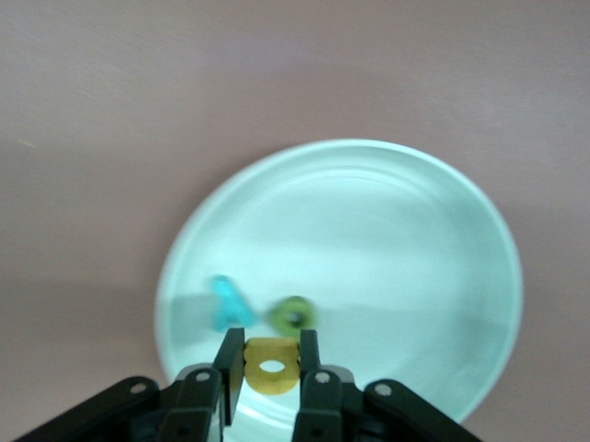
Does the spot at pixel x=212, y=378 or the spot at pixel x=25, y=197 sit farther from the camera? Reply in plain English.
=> The spot at pixel x=25, y=197 is more distant.
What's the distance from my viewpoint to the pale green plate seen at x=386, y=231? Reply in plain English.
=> Close to 205 mm.
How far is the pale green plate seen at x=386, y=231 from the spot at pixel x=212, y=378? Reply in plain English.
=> Looks like 128 mm.
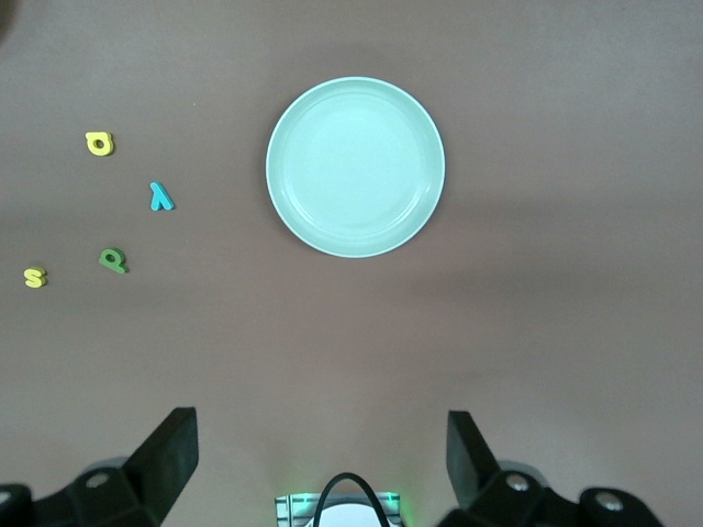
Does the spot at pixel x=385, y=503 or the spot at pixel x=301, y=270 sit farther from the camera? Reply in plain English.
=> The spot at pixel x=385, y=503 is more distant.
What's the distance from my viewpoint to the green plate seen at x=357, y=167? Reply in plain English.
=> Close to 490 mm.
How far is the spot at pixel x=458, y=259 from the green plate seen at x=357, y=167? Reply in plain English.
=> Looks like 173 mm.
